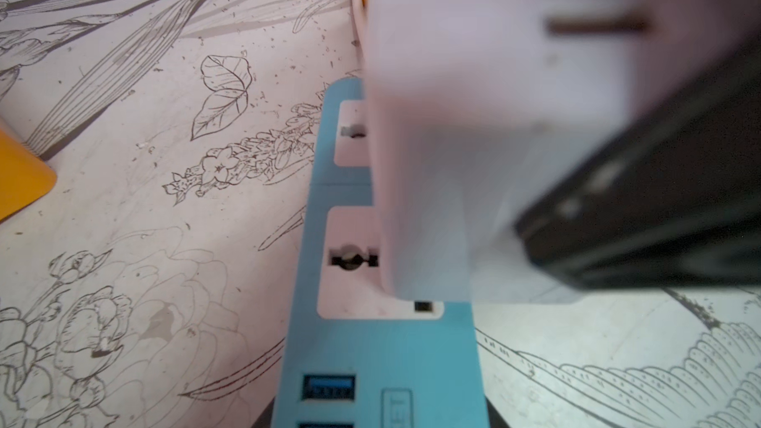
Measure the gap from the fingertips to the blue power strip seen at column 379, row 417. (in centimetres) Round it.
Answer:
4 cm.
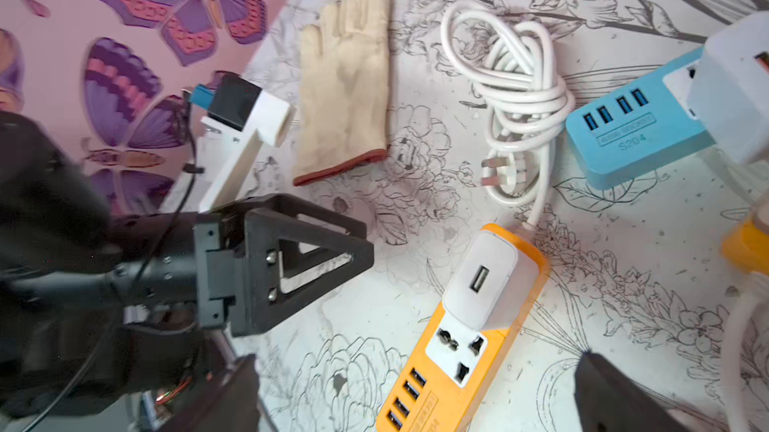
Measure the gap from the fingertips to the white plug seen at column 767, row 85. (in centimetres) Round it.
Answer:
19 cm.
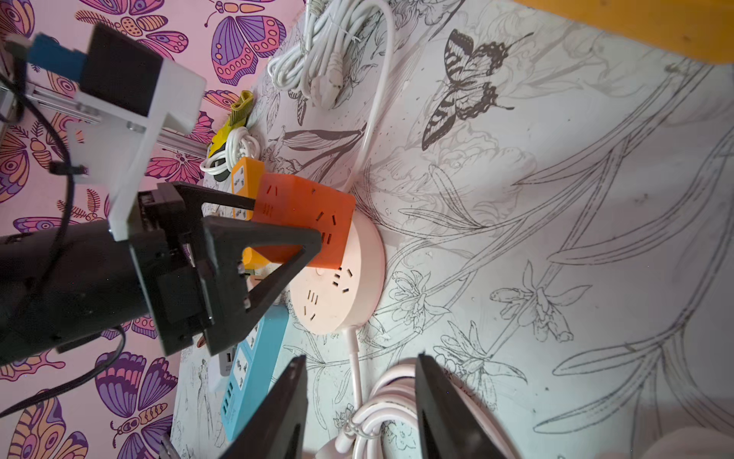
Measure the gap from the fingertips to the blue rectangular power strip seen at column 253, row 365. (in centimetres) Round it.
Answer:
26 cm.
